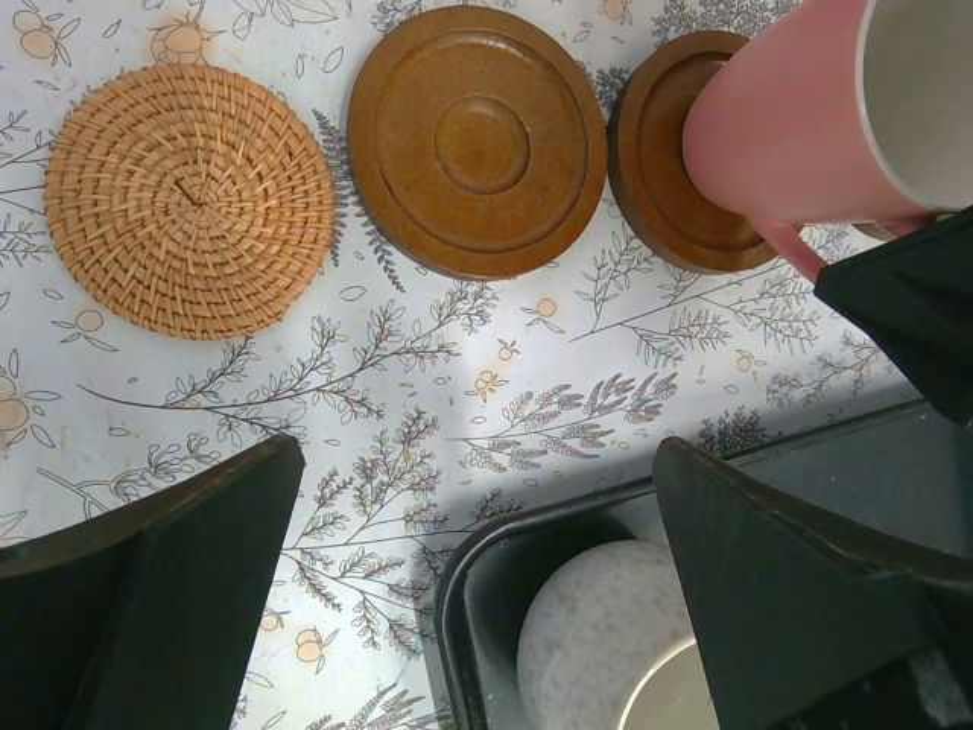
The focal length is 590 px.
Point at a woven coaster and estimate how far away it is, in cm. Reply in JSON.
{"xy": [190, 190], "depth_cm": 21.4}
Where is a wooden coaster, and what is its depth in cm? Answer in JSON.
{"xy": [478, 152], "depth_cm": 24.3}
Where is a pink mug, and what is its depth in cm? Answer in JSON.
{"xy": [836, 120], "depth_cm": 17.8}
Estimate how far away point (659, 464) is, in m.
0.148
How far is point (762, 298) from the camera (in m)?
0.291
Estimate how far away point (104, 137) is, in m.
0.204
